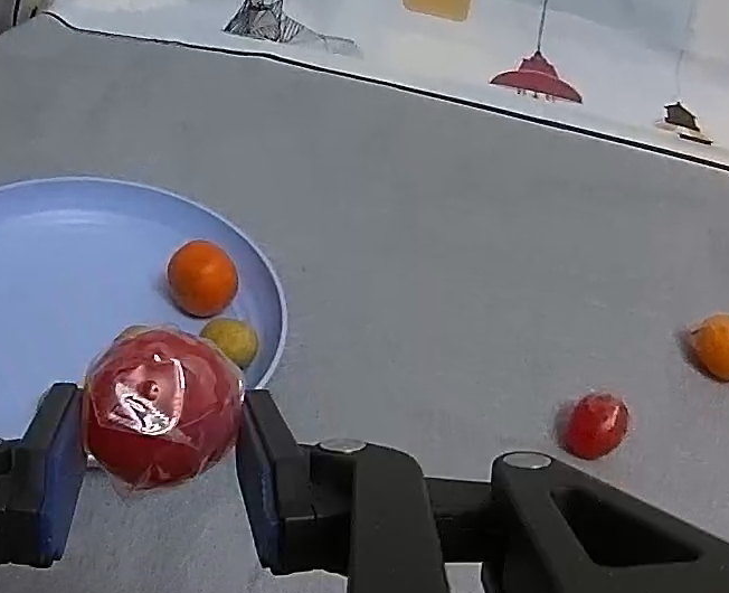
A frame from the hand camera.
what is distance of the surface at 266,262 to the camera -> 427 mm
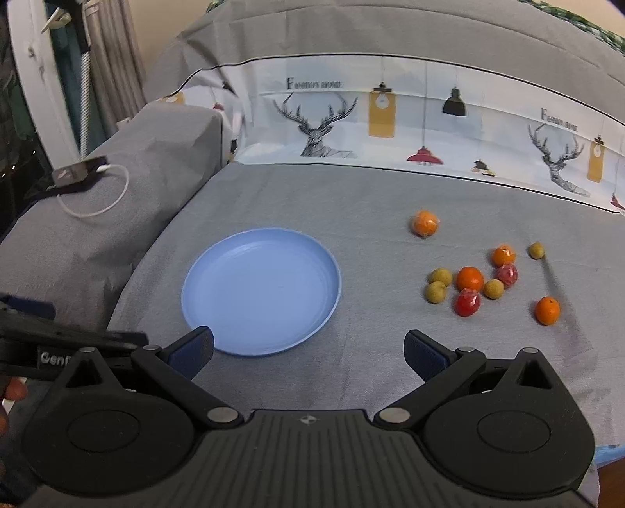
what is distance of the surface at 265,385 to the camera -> 284 mm
